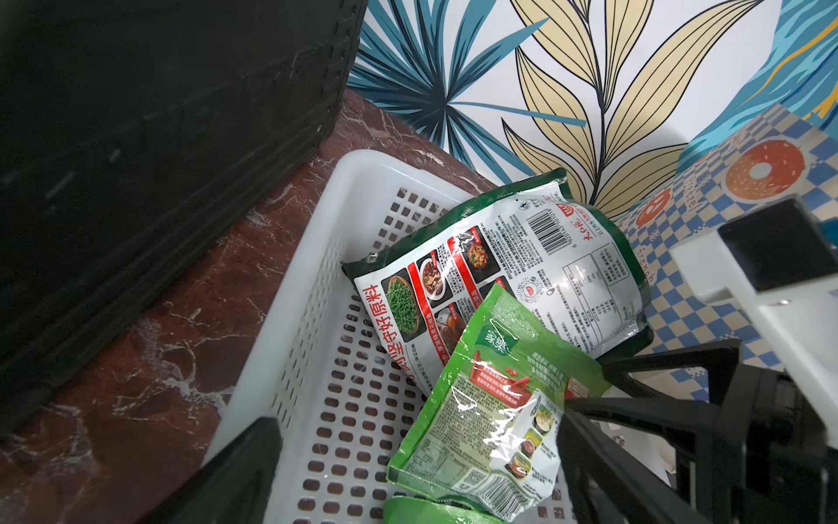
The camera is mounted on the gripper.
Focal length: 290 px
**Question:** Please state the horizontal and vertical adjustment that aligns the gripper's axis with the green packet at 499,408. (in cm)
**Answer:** right by 5.6, down by 8.9

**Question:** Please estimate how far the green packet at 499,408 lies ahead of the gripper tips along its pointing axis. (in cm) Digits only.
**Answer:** 7.5

